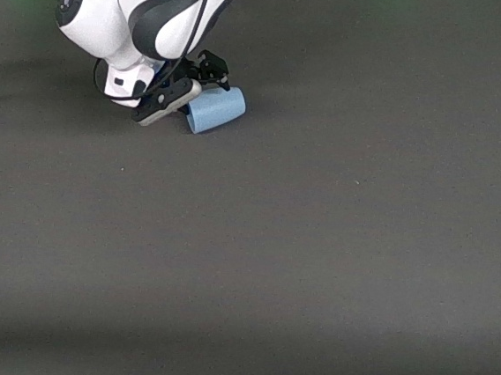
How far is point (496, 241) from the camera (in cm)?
102.3
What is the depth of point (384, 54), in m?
1.167
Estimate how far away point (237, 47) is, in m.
1.187
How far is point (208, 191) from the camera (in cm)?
108.4
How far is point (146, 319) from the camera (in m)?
1.007
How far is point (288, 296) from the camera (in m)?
1.012
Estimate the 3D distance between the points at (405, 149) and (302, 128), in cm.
19.7
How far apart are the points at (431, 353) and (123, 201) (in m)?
0.598
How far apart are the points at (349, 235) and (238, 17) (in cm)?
49.8
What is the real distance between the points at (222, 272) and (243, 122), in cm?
29.2
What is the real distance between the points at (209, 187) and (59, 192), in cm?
28.6
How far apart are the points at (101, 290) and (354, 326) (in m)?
0.445
